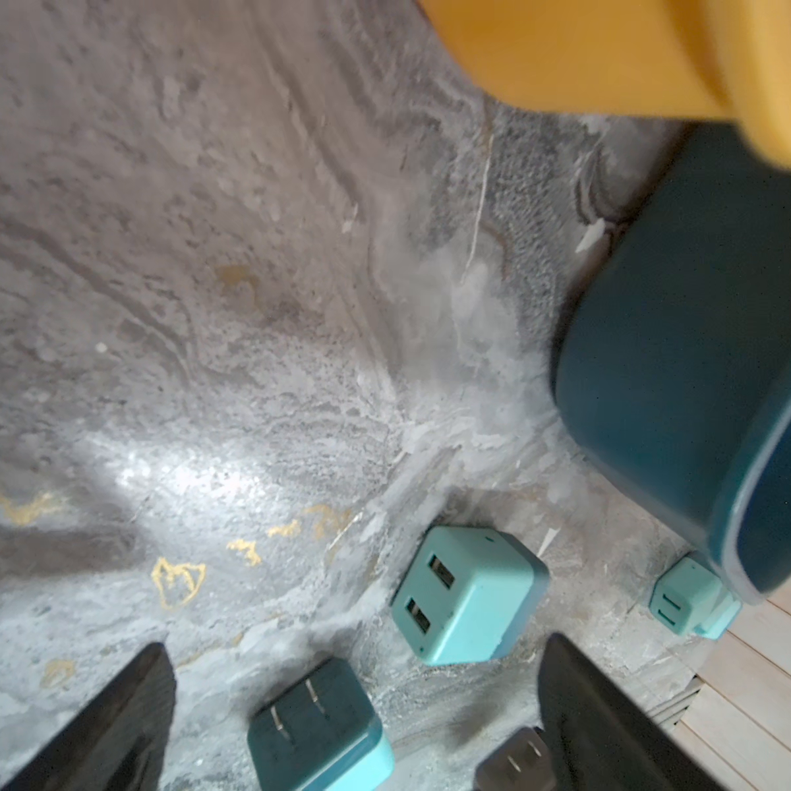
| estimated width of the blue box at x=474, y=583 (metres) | 0.049 |
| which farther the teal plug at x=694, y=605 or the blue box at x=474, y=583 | teal plug |
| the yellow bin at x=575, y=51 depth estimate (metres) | 0.065 |
